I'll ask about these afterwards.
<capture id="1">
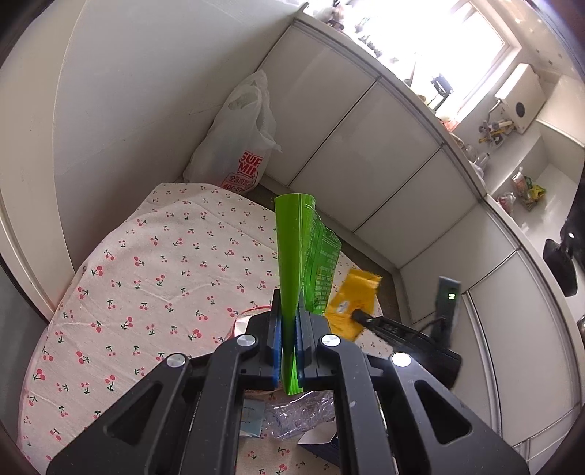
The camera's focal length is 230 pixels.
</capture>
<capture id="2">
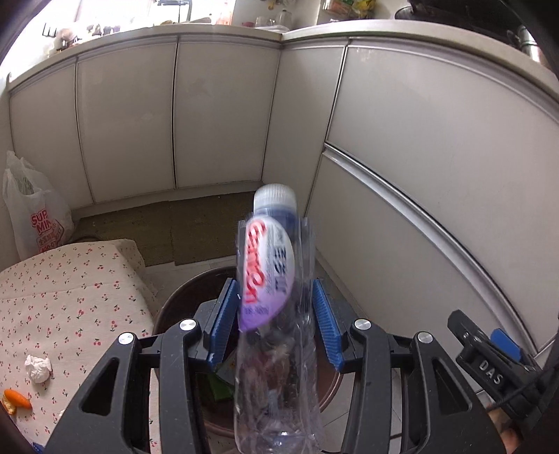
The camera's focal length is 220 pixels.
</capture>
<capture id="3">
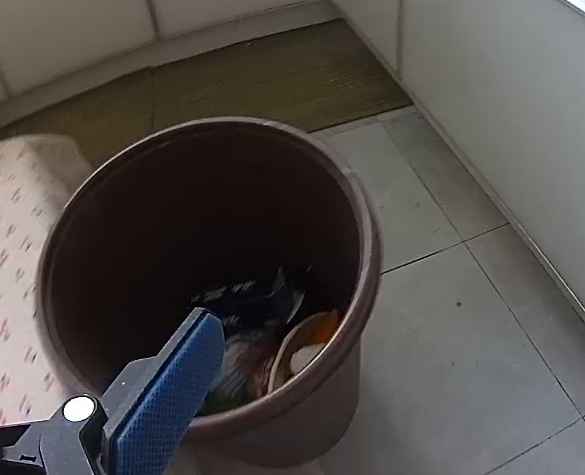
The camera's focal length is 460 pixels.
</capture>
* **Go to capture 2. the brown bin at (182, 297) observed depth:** 27.8 cm.
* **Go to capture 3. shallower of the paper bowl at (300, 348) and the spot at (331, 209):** The spot at (331, 209).
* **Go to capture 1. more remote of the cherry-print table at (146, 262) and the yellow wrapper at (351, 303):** The yellow wrapper.
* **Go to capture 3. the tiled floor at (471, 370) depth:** 49.2 cm.
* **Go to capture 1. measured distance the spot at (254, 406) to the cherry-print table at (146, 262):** 22.7 cm.
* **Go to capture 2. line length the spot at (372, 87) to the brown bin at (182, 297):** 54.3 cm.
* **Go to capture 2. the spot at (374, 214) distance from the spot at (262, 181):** 66.3 cm.
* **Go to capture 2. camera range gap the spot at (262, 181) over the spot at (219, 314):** 92.7 cm.
